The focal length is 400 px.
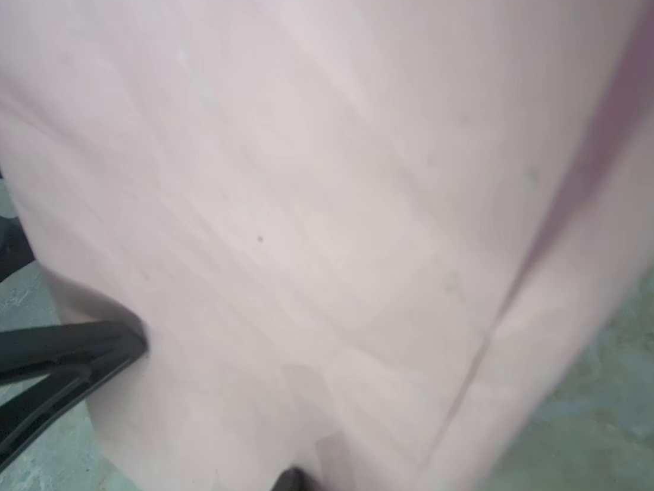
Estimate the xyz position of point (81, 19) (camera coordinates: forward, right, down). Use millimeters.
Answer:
(70, -39, -34)

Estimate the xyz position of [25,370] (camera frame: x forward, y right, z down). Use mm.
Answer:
(100, -71, 28)

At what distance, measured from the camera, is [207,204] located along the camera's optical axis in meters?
0.073

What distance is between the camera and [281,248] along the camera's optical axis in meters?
0.064

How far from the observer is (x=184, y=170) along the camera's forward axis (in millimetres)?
74

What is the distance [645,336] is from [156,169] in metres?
0.187

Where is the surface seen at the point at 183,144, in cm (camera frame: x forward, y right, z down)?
(7.2, -2.4, -1.6)

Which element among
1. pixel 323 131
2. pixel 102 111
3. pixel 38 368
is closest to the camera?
pixel 323 131

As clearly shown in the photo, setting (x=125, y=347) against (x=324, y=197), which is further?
(x=125, y=347)

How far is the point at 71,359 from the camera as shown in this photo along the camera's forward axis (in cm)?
10.3

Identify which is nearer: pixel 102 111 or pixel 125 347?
pixel 102 111

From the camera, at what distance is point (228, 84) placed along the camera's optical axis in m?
0.063

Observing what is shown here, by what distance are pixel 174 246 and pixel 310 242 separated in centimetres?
2.9

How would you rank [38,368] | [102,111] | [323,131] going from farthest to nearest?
[38,368] > [102,111] > [323,131]

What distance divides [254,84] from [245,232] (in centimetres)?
2.2

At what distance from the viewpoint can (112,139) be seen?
77 millimetres

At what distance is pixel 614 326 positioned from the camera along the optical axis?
159 mm

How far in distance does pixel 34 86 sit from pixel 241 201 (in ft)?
0.135

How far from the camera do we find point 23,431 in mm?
119

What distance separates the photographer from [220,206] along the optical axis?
0.233 feet

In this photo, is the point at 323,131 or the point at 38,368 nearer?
the point at 323,131

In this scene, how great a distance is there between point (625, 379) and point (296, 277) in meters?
0.161
